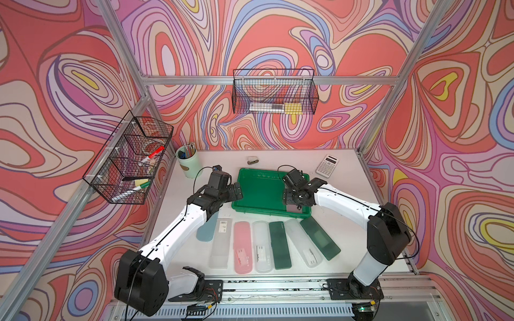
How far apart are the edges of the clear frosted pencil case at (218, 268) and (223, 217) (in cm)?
20.9
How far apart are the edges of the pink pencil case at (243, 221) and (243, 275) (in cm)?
22.2
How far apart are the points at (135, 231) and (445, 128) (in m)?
1.305
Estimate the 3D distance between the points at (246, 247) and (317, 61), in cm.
87.9
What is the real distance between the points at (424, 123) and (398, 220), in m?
0.548
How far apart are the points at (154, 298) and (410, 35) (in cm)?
122.3
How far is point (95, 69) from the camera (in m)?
0.675
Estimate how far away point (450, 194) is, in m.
0.687
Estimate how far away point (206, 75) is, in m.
0.917
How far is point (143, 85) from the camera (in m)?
0.906
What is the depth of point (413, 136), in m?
0.844
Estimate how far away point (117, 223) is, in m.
0.786
